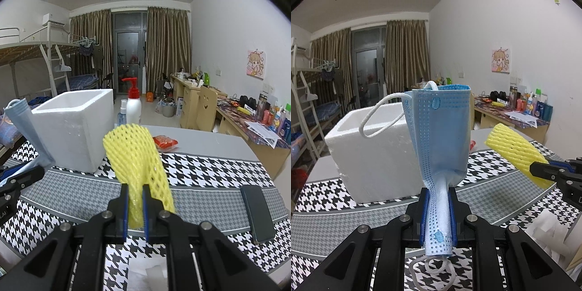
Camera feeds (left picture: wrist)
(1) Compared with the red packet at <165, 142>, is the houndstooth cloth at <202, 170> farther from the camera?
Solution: no
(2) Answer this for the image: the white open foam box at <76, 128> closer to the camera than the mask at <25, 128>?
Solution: no
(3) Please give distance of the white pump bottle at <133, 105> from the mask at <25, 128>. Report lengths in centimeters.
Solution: It's about 25.0 cm.
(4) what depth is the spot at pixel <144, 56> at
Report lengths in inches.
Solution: About 124.3 in from the camera.
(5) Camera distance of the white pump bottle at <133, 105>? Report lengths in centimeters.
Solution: I'd say 31.7 cm.
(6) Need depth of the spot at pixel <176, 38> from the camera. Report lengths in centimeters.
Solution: Approximately 267.7 cm.
